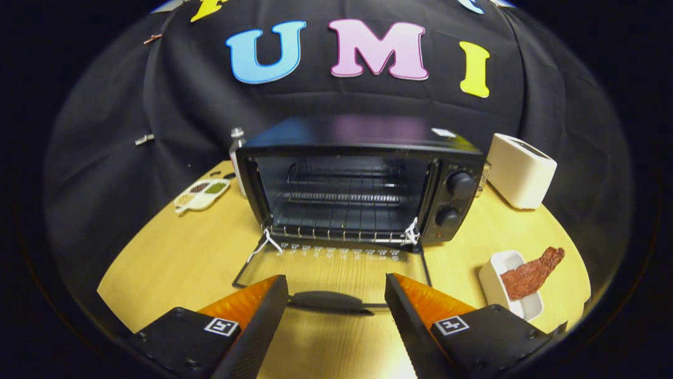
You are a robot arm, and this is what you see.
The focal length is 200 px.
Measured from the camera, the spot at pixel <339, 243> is 0.306 metres away.
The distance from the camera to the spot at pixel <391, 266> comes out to 0.268 metres.
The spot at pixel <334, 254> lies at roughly 0.298 metres from the camera.
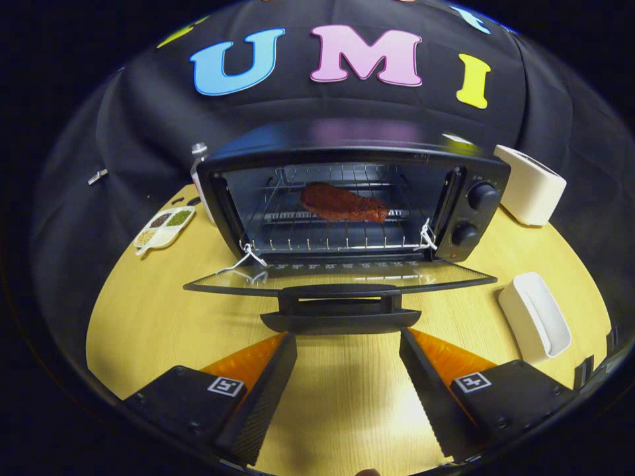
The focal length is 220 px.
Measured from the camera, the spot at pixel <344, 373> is 0.172 metres away.
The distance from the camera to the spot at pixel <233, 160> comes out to 0.162 metres.
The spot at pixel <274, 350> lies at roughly 0.116 metres from the camera.
